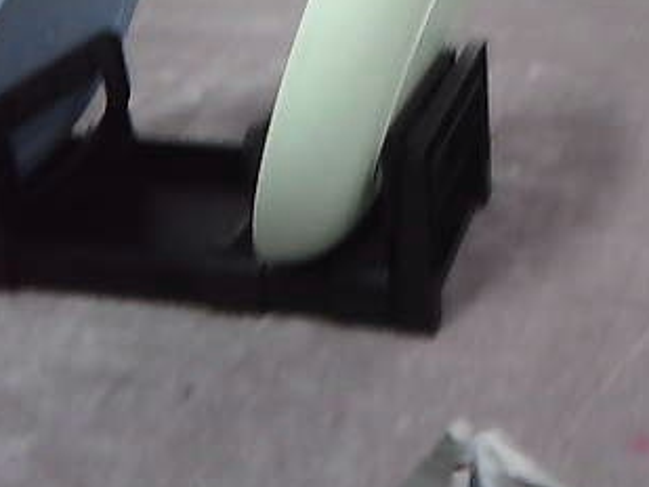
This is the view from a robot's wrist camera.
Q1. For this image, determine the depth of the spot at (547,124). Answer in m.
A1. Close to 0.515 metres.

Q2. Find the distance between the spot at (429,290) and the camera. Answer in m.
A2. Roughly 0.352 metres from the viewpoint.

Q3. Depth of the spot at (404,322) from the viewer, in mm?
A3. Around 361 millimetres.

